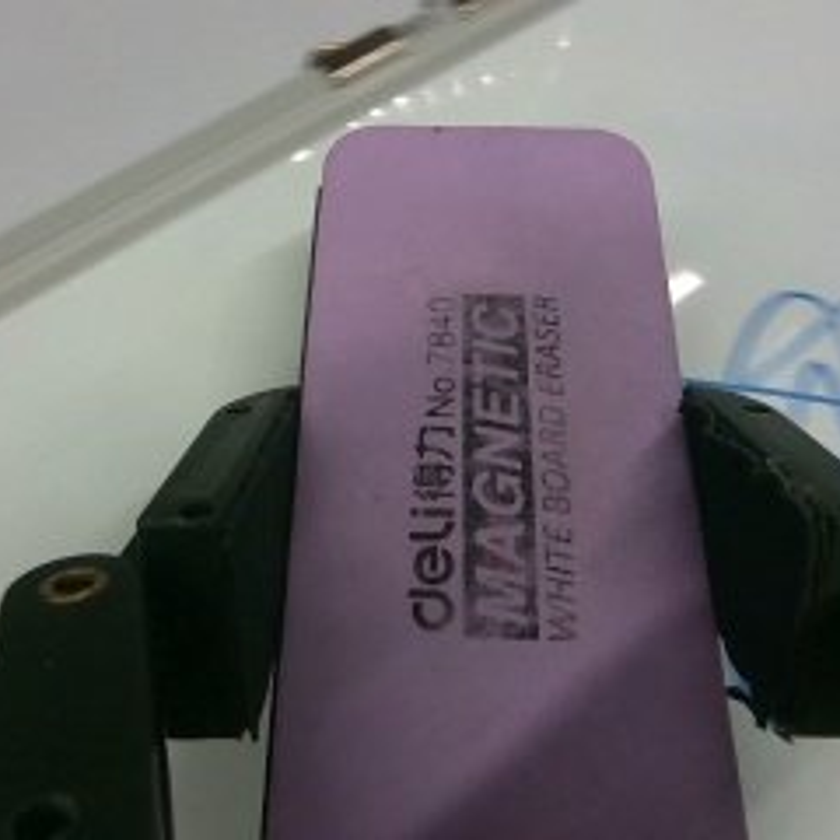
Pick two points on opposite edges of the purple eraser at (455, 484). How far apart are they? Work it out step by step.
Real size ≈ 4.5 cm
Edges: (299, 484), (691, 484)
Size in pixels = 691 − 299 = 392 px
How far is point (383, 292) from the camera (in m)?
0.096
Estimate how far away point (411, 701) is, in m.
0.078
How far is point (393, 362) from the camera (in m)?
0.092
